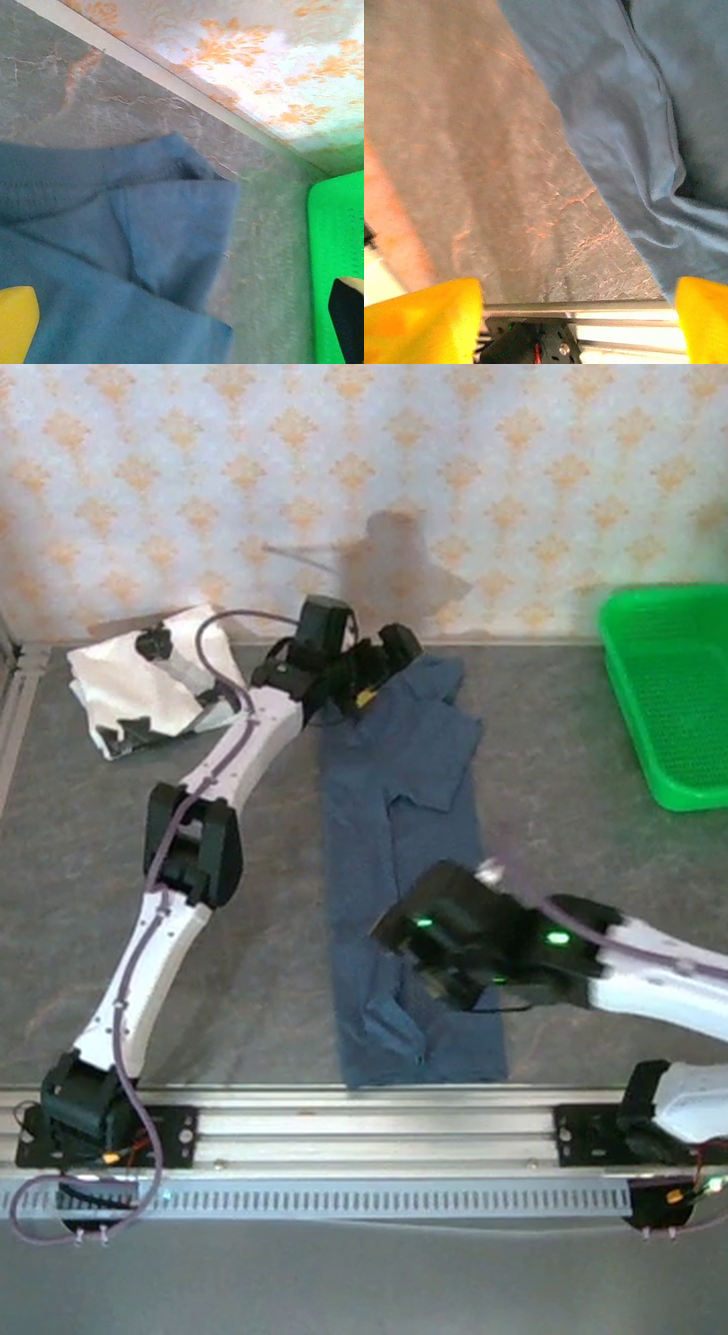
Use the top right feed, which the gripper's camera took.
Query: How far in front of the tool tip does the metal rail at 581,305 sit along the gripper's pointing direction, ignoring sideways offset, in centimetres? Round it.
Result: ~17 cm
